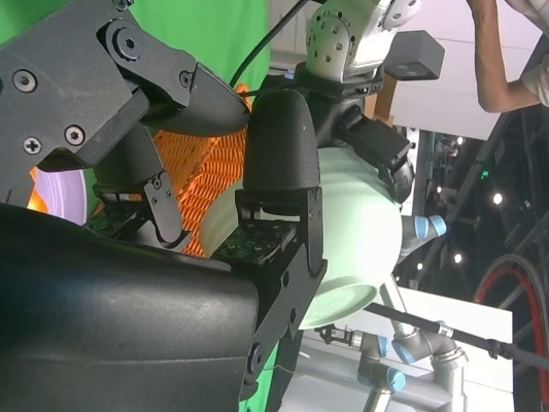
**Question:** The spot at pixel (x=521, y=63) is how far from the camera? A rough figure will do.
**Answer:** 247 centimetres

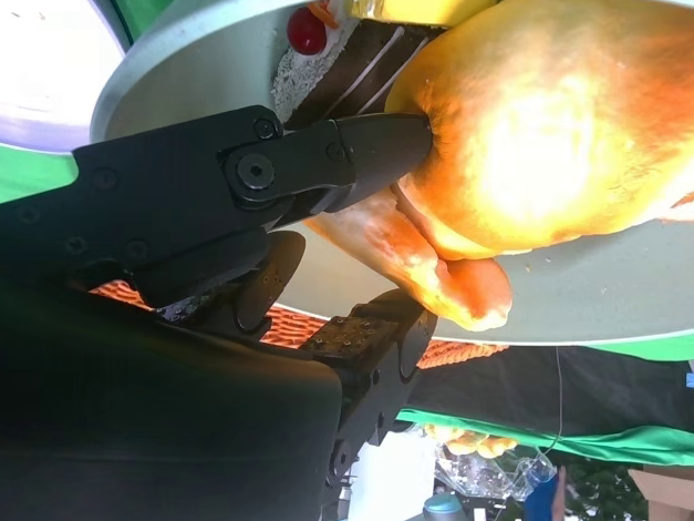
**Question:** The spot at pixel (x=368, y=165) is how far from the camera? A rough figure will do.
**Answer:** 9 centimetres

